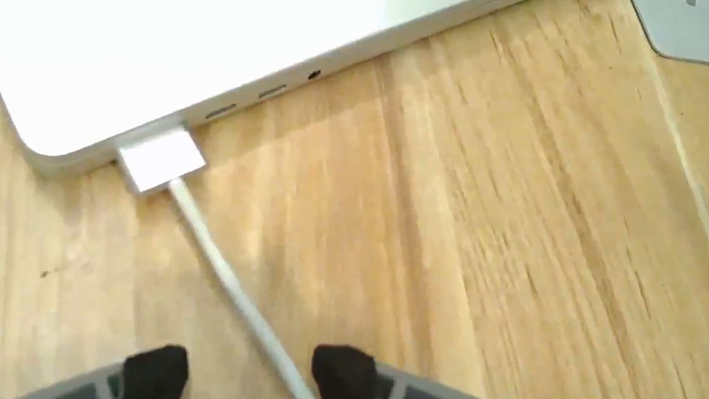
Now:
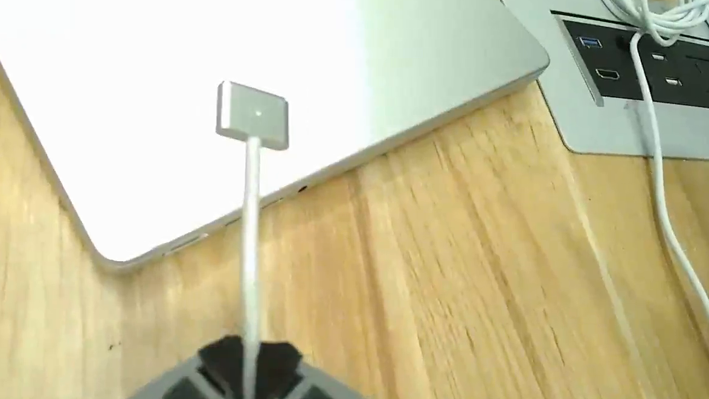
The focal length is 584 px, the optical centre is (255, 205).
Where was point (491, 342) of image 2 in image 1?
[559, 286]
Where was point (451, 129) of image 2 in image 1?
[511, 14]
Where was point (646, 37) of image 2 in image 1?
out of view
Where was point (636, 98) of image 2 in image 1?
out of view
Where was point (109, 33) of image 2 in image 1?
out of view
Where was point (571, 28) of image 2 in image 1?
out of view
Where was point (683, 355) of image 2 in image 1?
out of view
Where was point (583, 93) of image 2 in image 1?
out of view
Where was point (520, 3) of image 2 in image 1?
out of view
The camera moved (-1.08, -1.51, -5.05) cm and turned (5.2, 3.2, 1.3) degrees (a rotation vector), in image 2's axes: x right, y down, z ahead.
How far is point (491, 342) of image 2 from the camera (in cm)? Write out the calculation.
In image 1: (559, 286)
Lens distortion: too large to triangulate
Estimated depth ~ 20.8 cm
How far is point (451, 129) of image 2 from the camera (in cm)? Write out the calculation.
In image 1: (511, 14)
Lens distortion: too large to triangulate
Estimated depth ~ 25.2 cm
